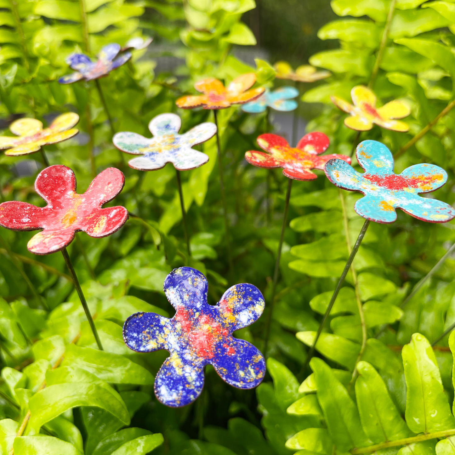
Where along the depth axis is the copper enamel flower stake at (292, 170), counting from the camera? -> 208 millimeters, roughly.
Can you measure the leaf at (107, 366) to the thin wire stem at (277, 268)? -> I get 93 millimeters.
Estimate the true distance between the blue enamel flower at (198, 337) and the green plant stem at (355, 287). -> About 118 millimeters, straight-line.
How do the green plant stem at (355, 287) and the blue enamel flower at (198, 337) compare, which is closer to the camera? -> The blue enamel flower.
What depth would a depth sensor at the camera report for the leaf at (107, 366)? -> I'd say 217 millimeters.
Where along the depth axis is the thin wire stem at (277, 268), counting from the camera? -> Depth: 247 millimeters.
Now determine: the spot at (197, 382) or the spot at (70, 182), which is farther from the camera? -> Probably the spot at (70, 182).
